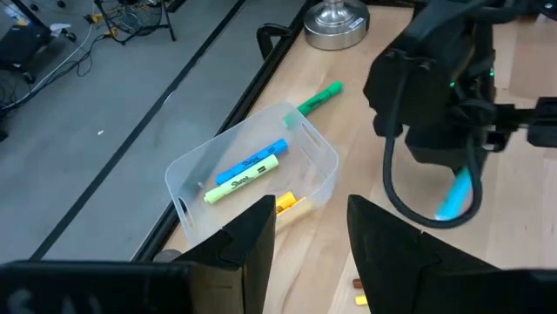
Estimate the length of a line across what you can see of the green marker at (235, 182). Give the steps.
Real size ≈ 12.2 cm
Endpoints: (204, 201), (276, 159)
Size in the image = sqrt((276 - 204)^2 + (201 - 159)^2) = 83 px
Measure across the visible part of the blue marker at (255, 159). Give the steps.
Real size ≈ 12.2 cm
Endpoints: (215, 182), (286, 142)
Size in the image = sqrt((286 - 215)^2 + (182 - 142)^2) = 81 px
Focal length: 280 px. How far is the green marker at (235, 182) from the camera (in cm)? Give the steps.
Depth = focal length * real size / size in the image = 280 * 12.2 / 83 = 41.2 cm
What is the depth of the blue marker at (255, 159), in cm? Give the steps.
Depth = focal length * real size / size in the image = 280 * 12.2 / 81 = 42.2 cm
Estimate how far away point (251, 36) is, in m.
2.17
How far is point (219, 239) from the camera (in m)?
0.07
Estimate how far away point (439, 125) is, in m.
0.25
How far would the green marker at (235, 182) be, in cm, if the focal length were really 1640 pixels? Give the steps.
Depth = focal length * real size / size in the image = 1640 * 12.2 / 83 = 241.1 cm
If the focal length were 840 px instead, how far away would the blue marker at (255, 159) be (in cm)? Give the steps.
Depth = focal length * real size / size in the image = 840 * 12.2 / 81 = 126.5 cm
